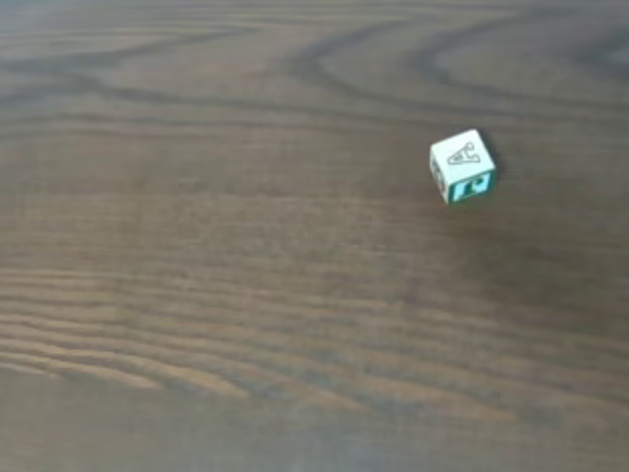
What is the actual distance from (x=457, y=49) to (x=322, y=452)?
0.29m

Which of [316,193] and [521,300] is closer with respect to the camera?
[521,300]

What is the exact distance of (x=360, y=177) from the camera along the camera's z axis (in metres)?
0.46

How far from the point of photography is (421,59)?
0.49m

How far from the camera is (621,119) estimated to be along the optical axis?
44.1 cm

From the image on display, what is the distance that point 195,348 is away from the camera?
1.397ft

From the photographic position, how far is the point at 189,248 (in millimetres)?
457

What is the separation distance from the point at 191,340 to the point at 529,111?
0.27 meters

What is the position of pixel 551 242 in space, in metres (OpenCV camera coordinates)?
(0.144, 0.004, 0.416)

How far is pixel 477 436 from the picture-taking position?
376 mm

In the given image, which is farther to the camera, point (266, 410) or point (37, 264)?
point (37, 264)

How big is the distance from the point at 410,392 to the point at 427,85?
21.7 centimetres

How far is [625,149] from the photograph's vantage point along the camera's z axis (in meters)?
0.43

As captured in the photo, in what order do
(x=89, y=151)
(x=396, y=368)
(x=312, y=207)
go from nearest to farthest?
(x=396, y=368)
(x=312, y=207)
(x=89, y=151)

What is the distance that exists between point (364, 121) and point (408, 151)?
40 mm

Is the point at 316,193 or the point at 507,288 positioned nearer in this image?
the point at 507,288

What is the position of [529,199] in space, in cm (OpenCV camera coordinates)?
(13.4, -2.2, 43.0)

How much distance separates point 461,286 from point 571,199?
0.09 m

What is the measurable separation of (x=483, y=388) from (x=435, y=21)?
26.9cm

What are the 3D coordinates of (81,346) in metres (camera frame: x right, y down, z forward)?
(-0.164, 0.077, 0.440)

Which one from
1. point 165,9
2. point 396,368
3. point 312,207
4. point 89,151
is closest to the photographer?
point 396,368

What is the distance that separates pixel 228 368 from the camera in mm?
416

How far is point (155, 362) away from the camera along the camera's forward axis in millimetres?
426
